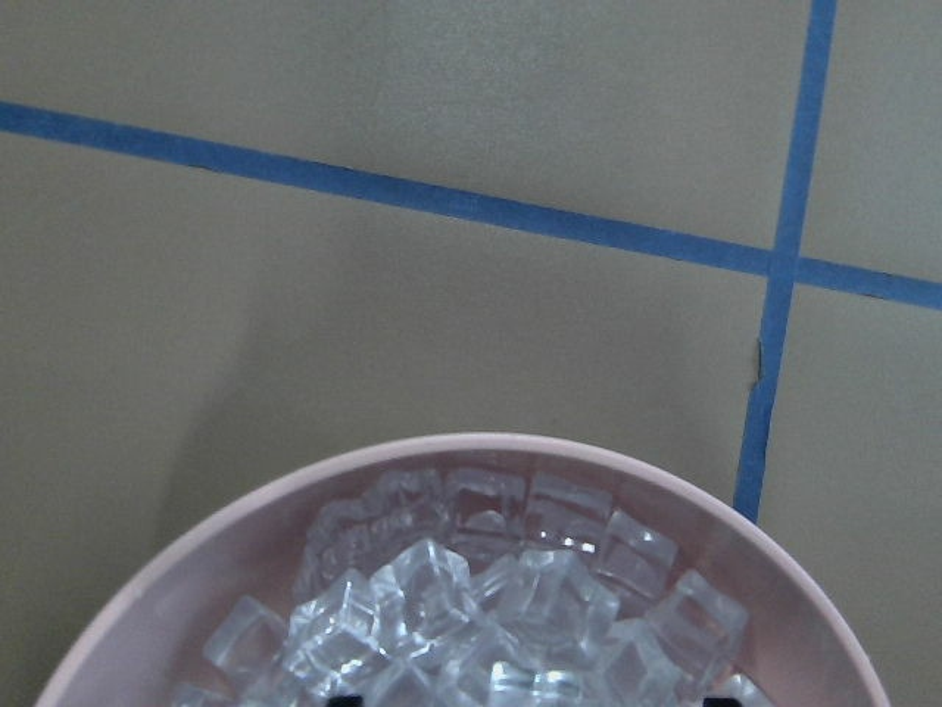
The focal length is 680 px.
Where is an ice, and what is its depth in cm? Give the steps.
Location: (633, 563)
Endpoints: (597, 553), (666, 580)
Apparent size = sqrt((666 - 597)^2 + (580 - 553)^2) = 74 px
Physical size: about 2.2 cm
Depth = focal length * physical size / apparent size = 680 * 2.2 / 74 = 20.2 cm
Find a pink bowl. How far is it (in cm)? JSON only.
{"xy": [142, 647], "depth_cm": 16.3}
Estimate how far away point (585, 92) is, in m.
0.249
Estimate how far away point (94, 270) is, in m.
0.232
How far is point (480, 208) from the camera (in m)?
0.244
